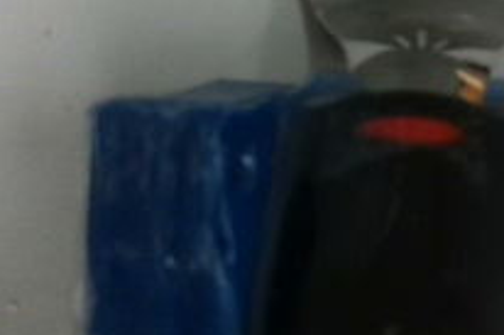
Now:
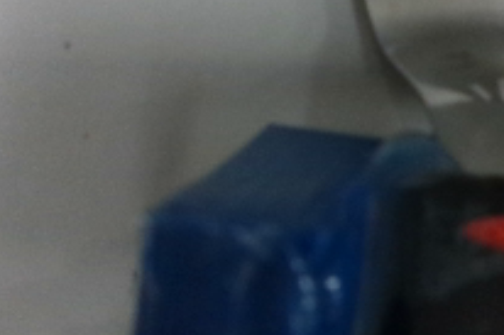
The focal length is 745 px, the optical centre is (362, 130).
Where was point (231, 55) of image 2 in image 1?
[189, 32]
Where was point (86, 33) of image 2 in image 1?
[64, 22]
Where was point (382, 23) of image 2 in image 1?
out of view
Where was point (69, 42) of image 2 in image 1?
[49, 31]
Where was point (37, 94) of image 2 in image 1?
[24, 77]
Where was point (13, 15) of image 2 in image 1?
[0, 11]
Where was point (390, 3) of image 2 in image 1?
out of view
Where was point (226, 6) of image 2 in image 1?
out of view
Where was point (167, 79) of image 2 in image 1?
[135, 57]
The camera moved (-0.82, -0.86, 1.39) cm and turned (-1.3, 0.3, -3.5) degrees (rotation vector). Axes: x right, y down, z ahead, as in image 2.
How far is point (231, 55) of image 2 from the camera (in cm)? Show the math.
Same point in image 1: (189, 32)
Lens distortion: small
Without the rotation = (189, 32) rotated by (1.3, -0.3, 3.5) degrees = (191, 4)
Shift in y = 4 - 55 = -51 px
Pixels from centre = 4 - 130 = -126 px
Depth = (focal length * move down - pixels from centre * move ahead) / shift = (745 * (-0.86) - (-126) * 1.39) / (-51) = (-640.7 - (-175.14)) / (-51) = -465.56 / (-51) = 9.1 cm
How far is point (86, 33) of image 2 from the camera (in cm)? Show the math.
Same point in image 1: (64, 22)
Lens distortion: small
Without the rotation = (64, 22) rotated by (1.3, -0.3, 3.5) degrees = (66, -14)
Shift in y = -14 - 33 = -47 px
Pixels from centre = -14 - 130 = -144 px
Depth = (focal length * move down - pixels from centre * move ahead) / shift = (745 * (-0.86) - (-144) * 1.39) / (-47) = (-640.7 - (-200.16)) / (-47) = -440.54 / (-47) = 9.4 cm
